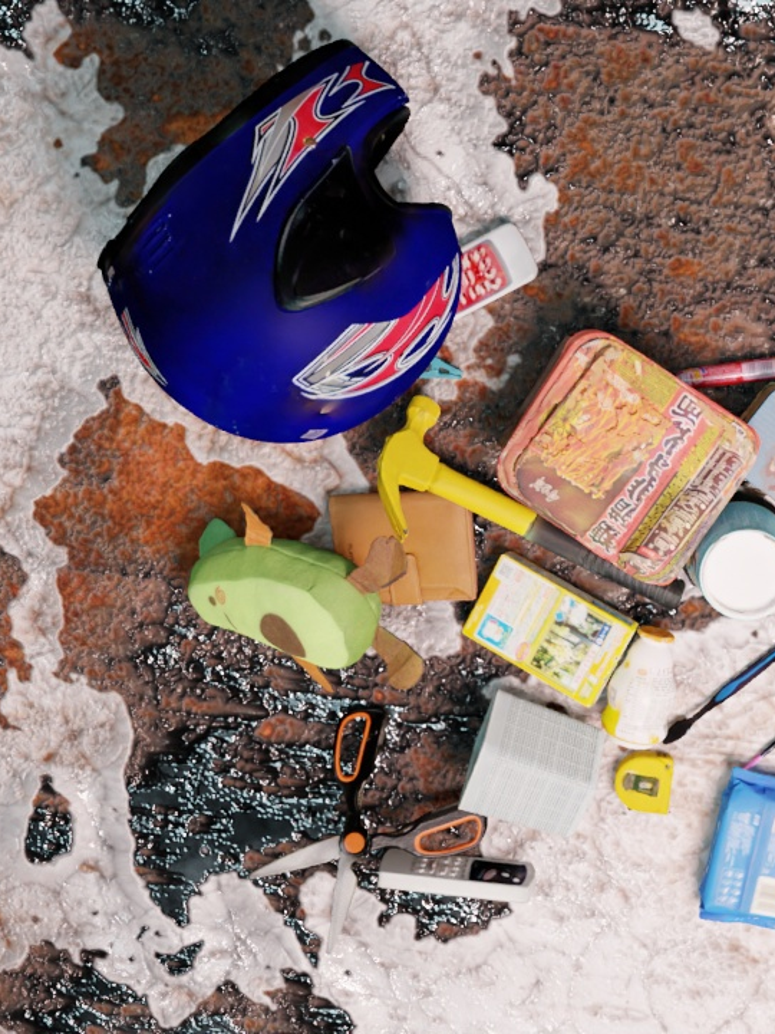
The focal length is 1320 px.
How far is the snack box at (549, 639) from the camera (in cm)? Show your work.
Edges: (481, 590), (617, 666)
Actual size across the line of sight ~ 14.3 cm
Size in pixels = sqrt((617 - 481)**2 + (666 - 590)**2) = 156 px
Distance from the camera = focal length * actual size / size in pixels = 1320 * 14.3 / 156 = 121.0 cm
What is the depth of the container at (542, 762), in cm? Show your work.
Edges: (547, 707), (515, 824)
Actual size across the line of sight ~ 11.2 cm
Size in pixels = sqrt((547 - 515)**2 + (824 - 707)**2) = 121 px
Distance from the camera = focal length * actual size / size in pixels = 1320 * 11.2 / 121 = 122.2 cm
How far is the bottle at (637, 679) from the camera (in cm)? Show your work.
Edges: (654, 626), (630, 748)
Actual size across the line of sight ~ 11.4 cm
Size in pixels = sqrt((654 - 630)**2 + (748 - 626)**2) = 124 px
Distance from the camera = focal length * actual size / size in pixels = 1320 * 11.4 / 124 = 121.4 cm
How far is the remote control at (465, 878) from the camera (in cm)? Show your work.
Edges: (379, 867), (533, 884)
Actual size across the line of sight ~ 14.9 cm
Size in pixels = sqrt((533 - 379)**2 + (884 - 867)**2) = 155 px
Distance from the camera = focal length * actual size / size in pixels = 1320 * 14.9 / 155 = 126.9 cm
